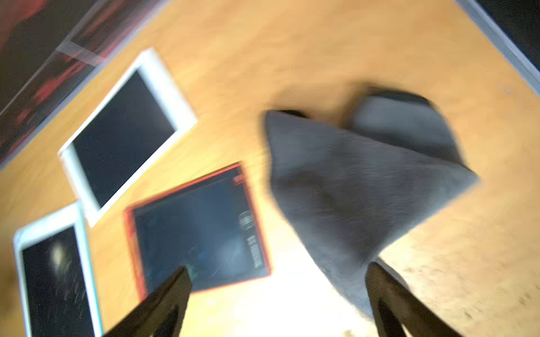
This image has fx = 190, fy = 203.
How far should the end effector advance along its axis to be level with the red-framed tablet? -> 14.3 centimetres
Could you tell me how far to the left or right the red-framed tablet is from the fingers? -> Left by 10.4 centimetres
